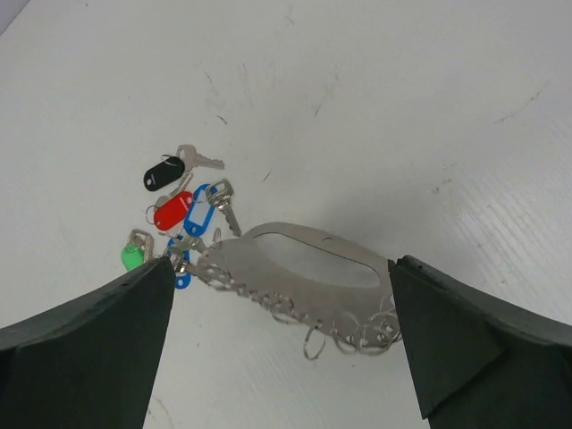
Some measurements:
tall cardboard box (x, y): not in frame
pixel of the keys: (183,209)
